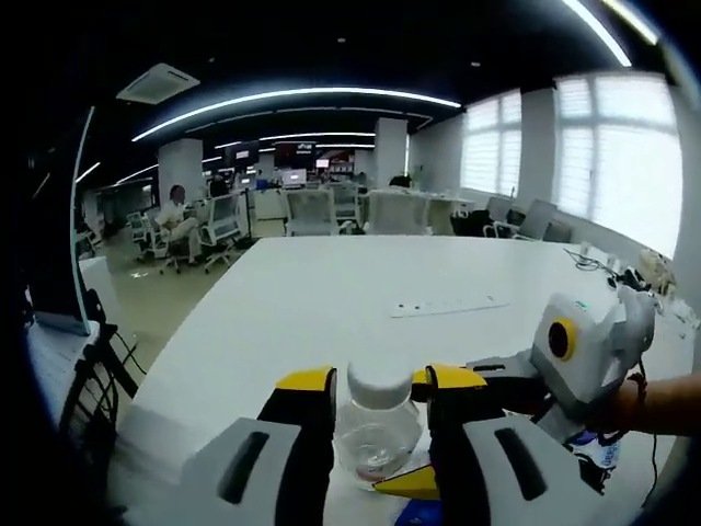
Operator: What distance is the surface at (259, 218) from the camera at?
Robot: About 478 cm
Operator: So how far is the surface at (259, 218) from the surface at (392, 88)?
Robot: About 397 cm
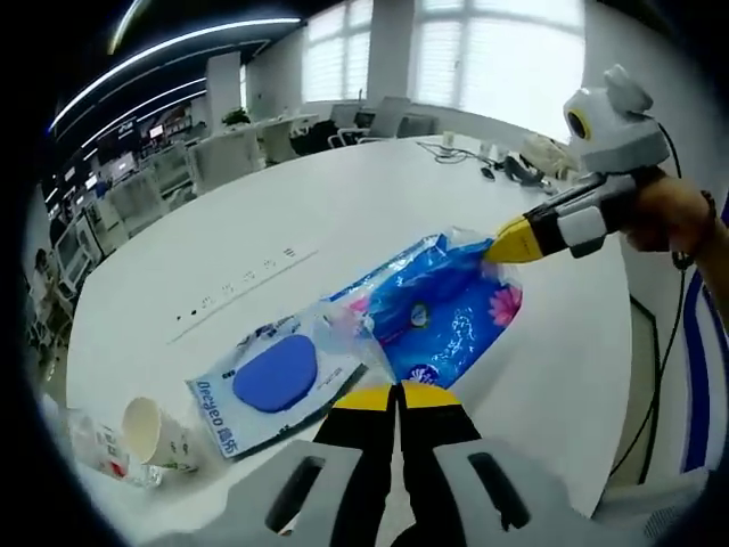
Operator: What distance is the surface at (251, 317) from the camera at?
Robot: About 29 cm
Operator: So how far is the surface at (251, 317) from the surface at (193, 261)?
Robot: About 24 cm
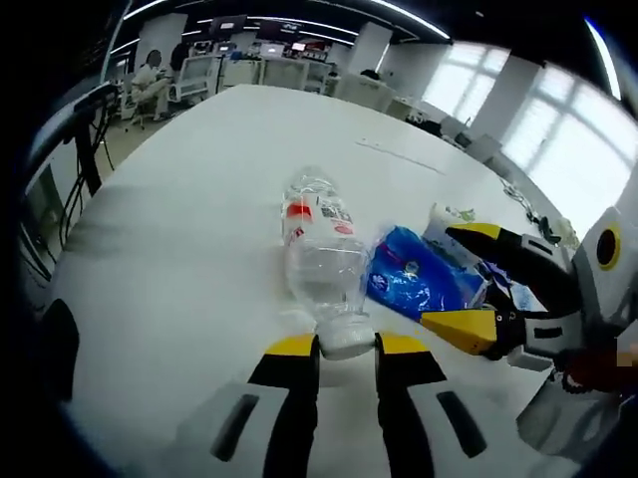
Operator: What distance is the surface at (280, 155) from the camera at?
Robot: About 30 cm
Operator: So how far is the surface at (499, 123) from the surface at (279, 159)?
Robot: About 318 cm
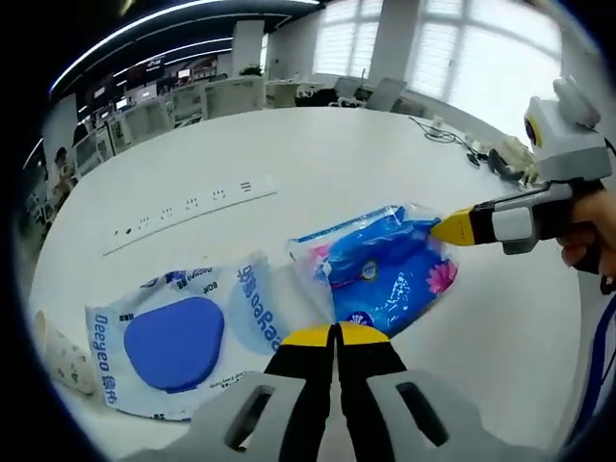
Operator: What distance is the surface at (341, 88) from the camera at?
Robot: About 210 cm
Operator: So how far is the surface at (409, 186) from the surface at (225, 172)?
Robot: About 32 cm
